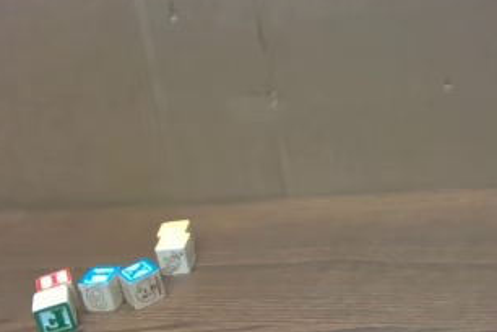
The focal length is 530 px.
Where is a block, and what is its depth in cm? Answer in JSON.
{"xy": [138, 277], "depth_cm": 46.8}
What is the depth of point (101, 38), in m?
0.622
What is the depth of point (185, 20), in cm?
58.8
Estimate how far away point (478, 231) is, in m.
0.509
